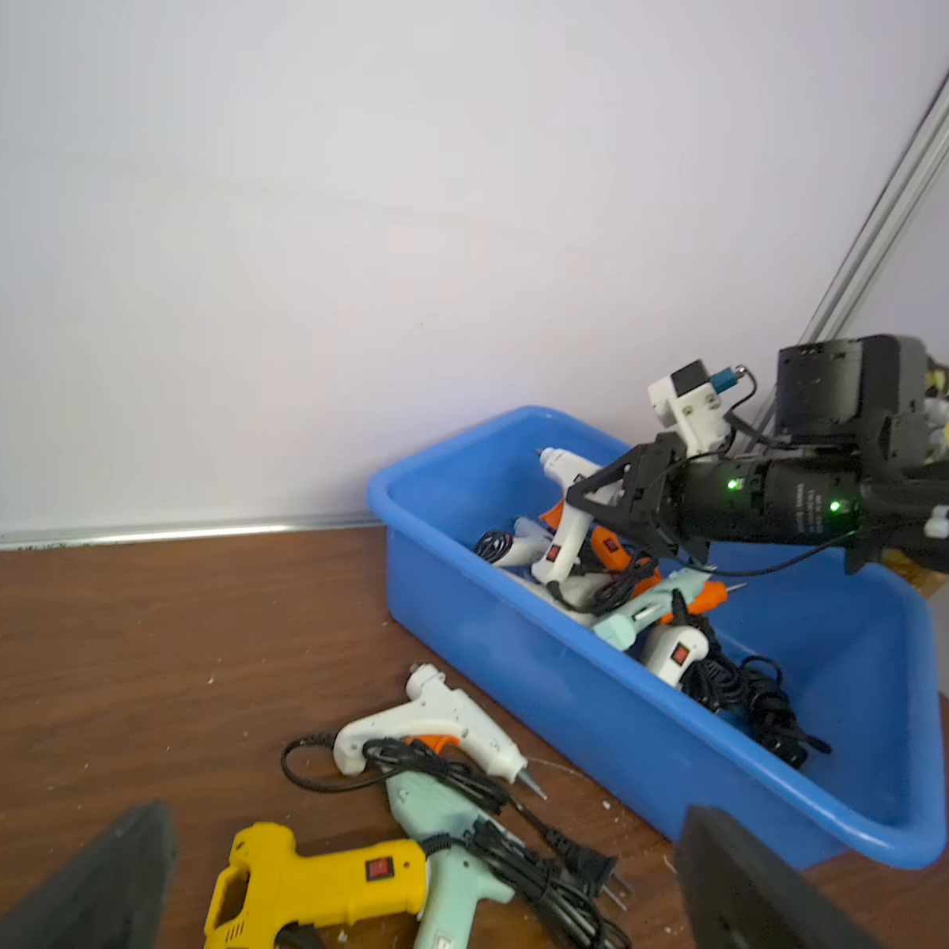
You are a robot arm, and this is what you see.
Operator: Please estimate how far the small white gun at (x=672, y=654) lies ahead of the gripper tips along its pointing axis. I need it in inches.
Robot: ~9.4in
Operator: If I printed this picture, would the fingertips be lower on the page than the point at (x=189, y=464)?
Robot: yes
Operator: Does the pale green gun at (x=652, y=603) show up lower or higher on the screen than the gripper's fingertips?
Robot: higher
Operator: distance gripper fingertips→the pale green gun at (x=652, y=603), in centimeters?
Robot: ~37.7cm
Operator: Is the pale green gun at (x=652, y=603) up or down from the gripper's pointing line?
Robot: down
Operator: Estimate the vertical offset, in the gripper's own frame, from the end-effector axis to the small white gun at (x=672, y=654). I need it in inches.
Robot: down 6.8in
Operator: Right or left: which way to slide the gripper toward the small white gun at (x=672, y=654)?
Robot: right
